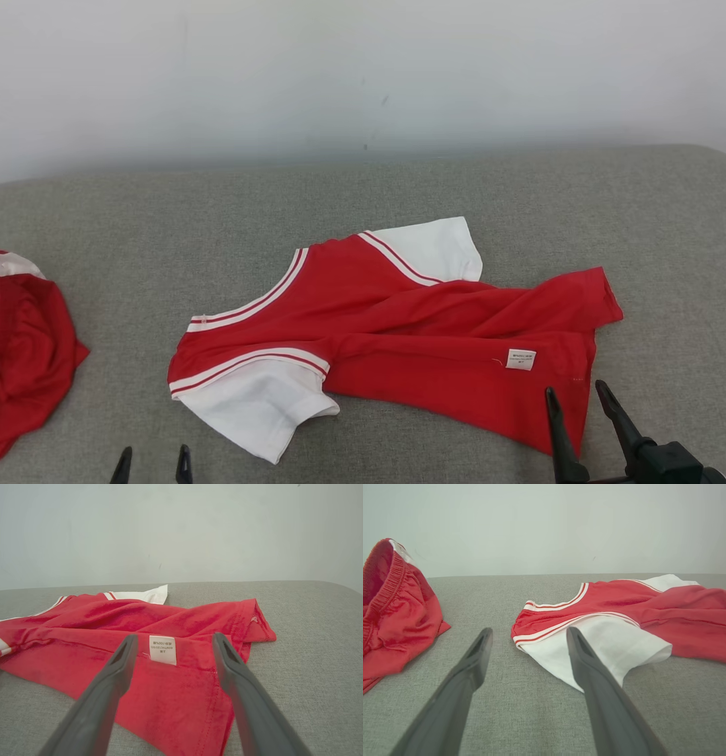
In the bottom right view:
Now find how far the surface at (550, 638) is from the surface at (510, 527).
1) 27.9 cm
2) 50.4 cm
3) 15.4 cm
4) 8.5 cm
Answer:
2)
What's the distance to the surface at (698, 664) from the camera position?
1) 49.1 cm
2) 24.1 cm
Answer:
2)
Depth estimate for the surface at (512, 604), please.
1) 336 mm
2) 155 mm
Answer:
1)
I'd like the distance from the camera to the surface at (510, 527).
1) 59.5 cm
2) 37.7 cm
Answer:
1)
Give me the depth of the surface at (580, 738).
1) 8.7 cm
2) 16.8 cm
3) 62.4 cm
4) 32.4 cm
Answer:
2)
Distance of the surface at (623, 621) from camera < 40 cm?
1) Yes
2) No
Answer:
1)
